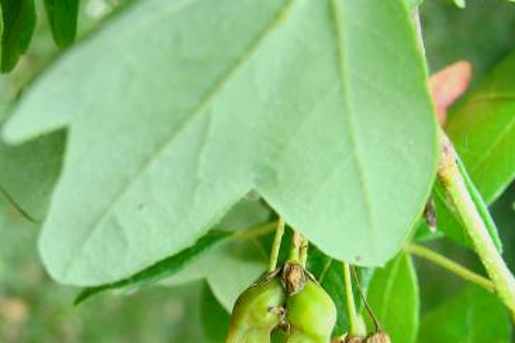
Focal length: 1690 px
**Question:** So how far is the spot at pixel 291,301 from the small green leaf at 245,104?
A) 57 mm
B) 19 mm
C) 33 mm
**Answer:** C) 33 mm

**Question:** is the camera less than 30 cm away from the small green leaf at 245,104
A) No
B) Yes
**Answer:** B) Yes

